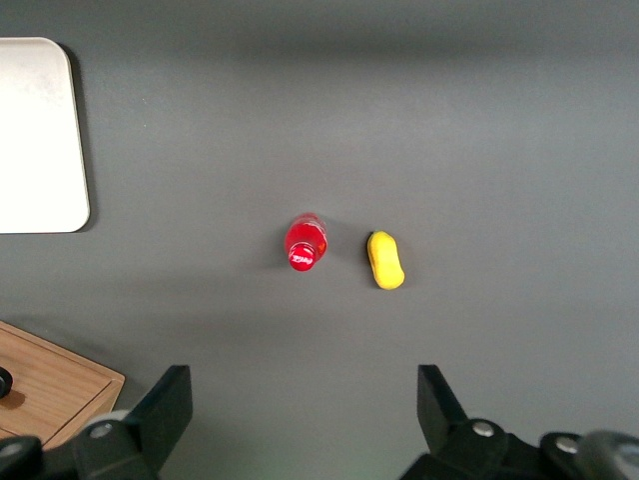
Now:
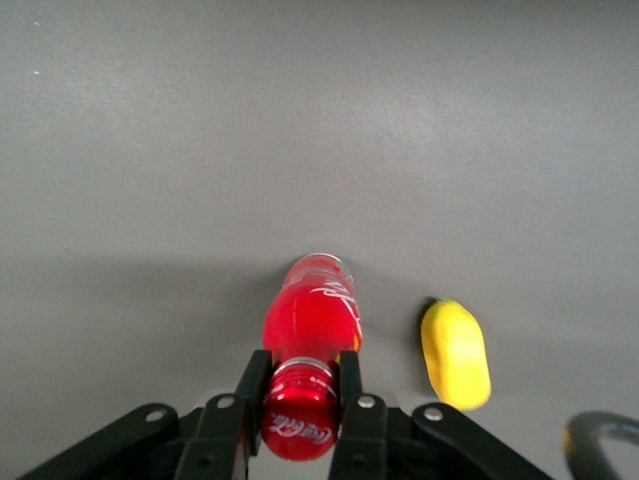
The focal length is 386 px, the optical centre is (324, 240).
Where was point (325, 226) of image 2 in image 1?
[309, 196]
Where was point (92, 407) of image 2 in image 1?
[188, 309]
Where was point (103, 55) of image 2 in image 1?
[180, 113]
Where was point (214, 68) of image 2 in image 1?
[240, 115]
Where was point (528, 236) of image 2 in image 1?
[424, 192]
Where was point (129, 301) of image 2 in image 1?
[204, 247]
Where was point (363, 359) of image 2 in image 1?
[336, 268]
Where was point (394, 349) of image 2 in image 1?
[354, 263]
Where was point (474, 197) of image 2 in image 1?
[391, 173]
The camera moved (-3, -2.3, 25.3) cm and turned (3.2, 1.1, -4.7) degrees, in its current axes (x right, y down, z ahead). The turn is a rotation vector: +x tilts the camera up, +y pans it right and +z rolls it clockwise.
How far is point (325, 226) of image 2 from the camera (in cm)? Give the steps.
Same point in image 1: (309, 196)
Lens distortion: small
Corrected for the turn = (309, 196) rotated by (-3.2, -1.1, 4.7) degrees = (304, 216)
Parallax in x = 304 - 325 = -21 px
Pixels from centre = 304 - 324 = -20 px
Depth = (focal length * move right - pixels from centre * move ahead) / parallax = (386 * (-3) - (-20) * 25.3) / (-21) = (-1158 - (-506)) / (-21) = -652 / (-21) = 31.0 cm
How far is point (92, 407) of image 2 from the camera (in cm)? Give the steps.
Same point in image 1: (188, 309)
Lens distortion: small
Corrected for the turn = (188, 309) rotated by (-3.2, -1.1, 4.7) degrees = (172, 320)
Parallax in y = 320 - 407 = -87 px
Pixels from centre = 320 - 240 = 80 px
Depth = (focal length * move down - pixels from centre * move ahead) / parallax = (386 * (-2.3) - 80 * 25.3) / (-87) = (-887.8 - 2024) / (-87) = -2911.8 / (-87) = 33.5 cm
